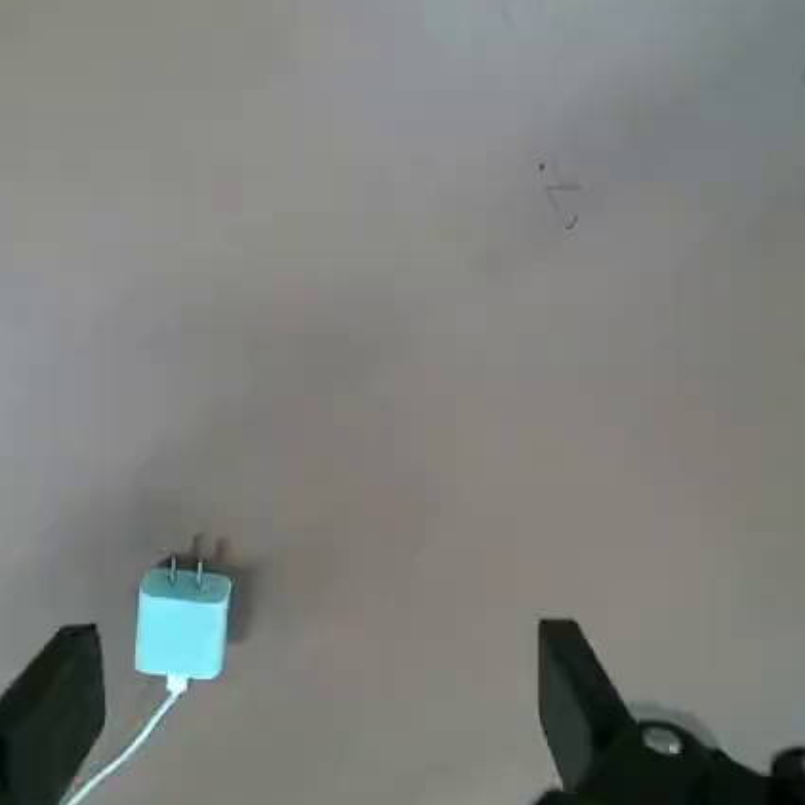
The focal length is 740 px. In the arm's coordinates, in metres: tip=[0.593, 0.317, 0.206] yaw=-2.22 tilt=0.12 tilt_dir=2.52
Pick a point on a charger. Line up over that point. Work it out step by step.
Charger: pixel (184, 603)
Where the gripper would land: (348, 383)
Offset right in the picture ~ -0.078 m
Offset up in the picture ~ -0.101 m
Picture right, in the arm's axes = (cos(yaw), sin(yaw)) = (cos(-2.22), sin(-2.22)) = (-0.605, -0.797)
Picture up, in the arm's axes = (-sin(yaw), cos(yaw)) = (0.797, -0.605)
Move = offset right * picture right + offset up * picture up = -0.078 * (-0.605, -0.797) + (-0.101) * (0.797, -0.605) = (-0.033, 0.123) m
New position = tip + move = (0.593, 0.317) + (-0.033, 0.123) = (0.560, 0.440) m
Length of the move = sqrt((-0.033)**2 + 0.123**2) = 0.127 m
Lined up before the move (within 0.02 m)? 0.127 >= 0.02, so no
